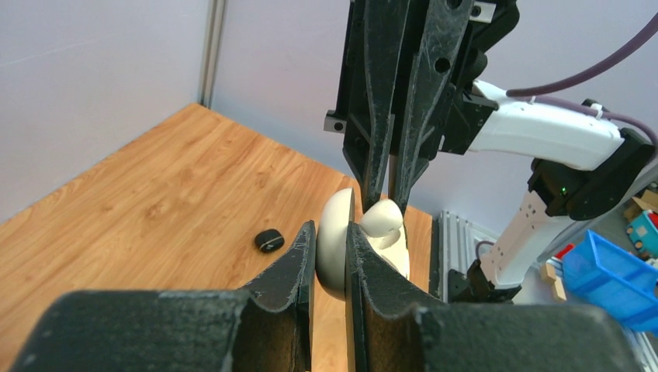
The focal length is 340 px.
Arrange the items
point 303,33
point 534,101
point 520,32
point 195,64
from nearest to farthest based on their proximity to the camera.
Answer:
point 534,101, point 520,32, point 303,33, point 195,64

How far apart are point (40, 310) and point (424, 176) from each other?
80.1 centimetres

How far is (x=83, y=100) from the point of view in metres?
0.541

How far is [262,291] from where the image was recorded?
7.6 centimetres

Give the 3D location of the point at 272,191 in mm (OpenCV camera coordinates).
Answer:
(-139, 6, 752)

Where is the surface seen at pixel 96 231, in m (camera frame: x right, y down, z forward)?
(-0.388, 0.069, 0.540)

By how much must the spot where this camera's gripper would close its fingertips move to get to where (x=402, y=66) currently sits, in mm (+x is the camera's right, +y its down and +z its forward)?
(35, -80, 20)

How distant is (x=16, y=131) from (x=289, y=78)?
534 millimetres

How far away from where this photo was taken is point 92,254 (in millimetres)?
513

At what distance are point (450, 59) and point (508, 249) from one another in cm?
46.3

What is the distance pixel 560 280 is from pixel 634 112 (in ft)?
1.447

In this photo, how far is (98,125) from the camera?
1.964ft

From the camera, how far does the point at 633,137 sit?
0.356m

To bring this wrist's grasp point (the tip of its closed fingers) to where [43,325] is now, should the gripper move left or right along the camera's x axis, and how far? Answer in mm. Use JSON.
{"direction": "left", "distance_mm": 27}

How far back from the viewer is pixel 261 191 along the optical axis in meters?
0.741

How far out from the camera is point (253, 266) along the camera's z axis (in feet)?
1.975

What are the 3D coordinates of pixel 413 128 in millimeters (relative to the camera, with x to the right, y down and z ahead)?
(38, -29, 161)

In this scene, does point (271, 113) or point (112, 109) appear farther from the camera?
point (271, 113)

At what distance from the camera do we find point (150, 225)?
1.915 feet

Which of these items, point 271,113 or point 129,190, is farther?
point 271,113

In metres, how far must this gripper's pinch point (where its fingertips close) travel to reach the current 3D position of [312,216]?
0.598

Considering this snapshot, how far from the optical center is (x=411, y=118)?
0.532 feet

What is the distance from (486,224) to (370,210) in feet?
2.910

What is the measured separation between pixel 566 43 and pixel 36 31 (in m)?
0.864

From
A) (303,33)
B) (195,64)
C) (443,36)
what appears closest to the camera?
(443,36)

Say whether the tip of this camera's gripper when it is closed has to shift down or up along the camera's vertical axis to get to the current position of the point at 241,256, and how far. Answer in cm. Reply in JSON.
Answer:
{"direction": "down", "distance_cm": 10.5}

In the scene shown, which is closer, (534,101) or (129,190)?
(534,101)
